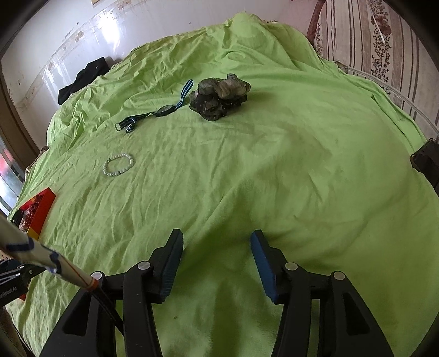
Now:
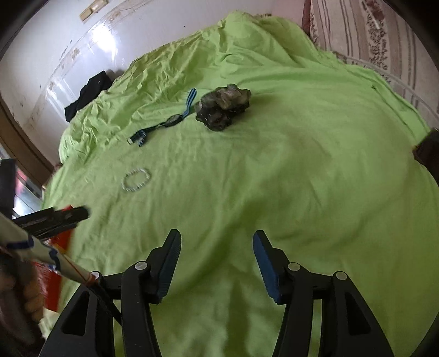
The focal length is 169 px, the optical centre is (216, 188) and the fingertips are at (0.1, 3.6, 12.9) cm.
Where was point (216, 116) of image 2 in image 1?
[212, 104]
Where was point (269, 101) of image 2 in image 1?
[266, 98]
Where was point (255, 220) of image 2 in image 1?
[248, 212]
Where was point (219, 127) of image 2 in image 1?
[213, 117]
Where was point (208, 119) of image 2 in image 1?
[203, 106]
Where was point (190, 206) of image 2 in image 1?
[173, 194]
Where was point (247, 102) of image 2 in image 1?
[245, 95]
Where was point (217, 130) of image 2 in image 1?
[211, 119]
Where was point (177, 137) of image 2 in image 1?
[167, 126]
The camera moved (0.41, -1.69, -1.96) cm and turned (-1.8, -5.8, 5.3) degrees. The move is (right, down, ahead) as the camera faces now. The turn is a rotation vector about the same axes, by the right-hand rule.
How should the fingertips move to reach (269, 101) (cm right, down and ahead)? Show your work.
Same point in image 1: (266, 98)
Lens distortion: too large to triangulate
Estimated depth ≈ 24.6 cm
Right of the camera ≈ 8.8 cm
Down from the camera ≈ -14.6 cm
Offset = (right, down, depth) - fingertips = (8.8, -14.6, 24.6) - (0.1, 3.6, 12.9) = (8.7, -18.2, 11.7) cm
Between the fingers? no
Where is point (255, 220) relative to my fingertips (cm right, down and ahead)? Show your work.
Same point in image 1: (248, 212)
Lens distortion: small
With the camera's turn undone = (248, 212) rotated by (1.8, 5.8, -5.3) degrees = (268, 203)
Parallax in y = 203 - 220 = -17 px
Pixels from centre = 203 - 188 = 15 px
Depth = (focal length · move down - pixels from centre · move ahead) / parallax = (169 · (-1.69) - 15 · (-1.96)) / (-17) = (-285.61 - (-29.4)) / (-17) = -256.21 / (-17) = 15.1 cm
Right of the camera ≈ 3.6 cm
Down from the camera ≈ 3.0 cm
Offset = (right, down, depth) - fingertips = (3.6, 3.0, 15.1) - (0.1, 3.6, 12.9) = (3.5, -0.6, 2.2) cm
Between the fingers? no
